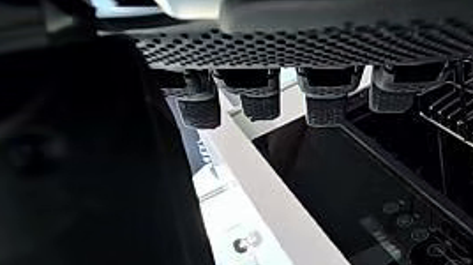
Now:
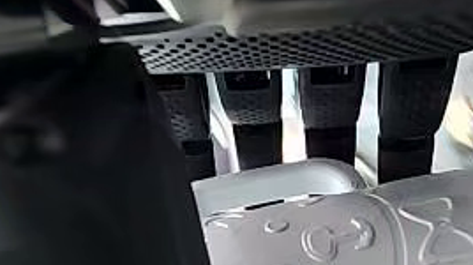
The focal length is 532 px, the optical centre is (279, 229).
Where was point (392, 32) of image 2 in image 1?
on the gripper
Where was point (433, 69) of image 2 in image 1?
on the gripper
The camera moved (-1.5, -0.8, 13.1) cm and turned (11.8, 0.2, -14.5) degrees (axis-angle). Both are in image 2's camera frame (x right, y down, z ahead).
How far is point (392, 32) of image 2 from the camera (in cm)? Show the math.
Match in image 1: it moves with the camera, so can't triangulate
Depth by eye ≈ 7.9 cm
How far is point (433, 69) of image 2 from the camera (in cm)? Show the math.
Match in image 1: it moves with the camera, so can't triangulate
Depth by eye ≈ 12.0 cm
